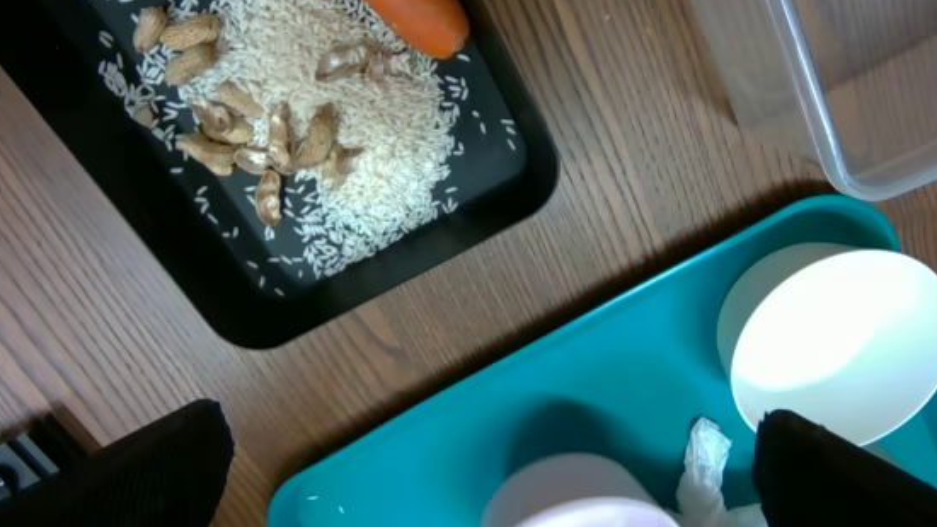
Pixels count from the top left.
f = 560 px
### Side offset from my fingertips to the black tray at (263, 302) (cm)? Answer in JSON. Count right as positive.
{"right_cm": -12.6}

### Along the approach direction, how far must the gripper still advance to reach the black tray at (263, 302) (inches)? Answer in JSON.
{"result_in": 7.2}

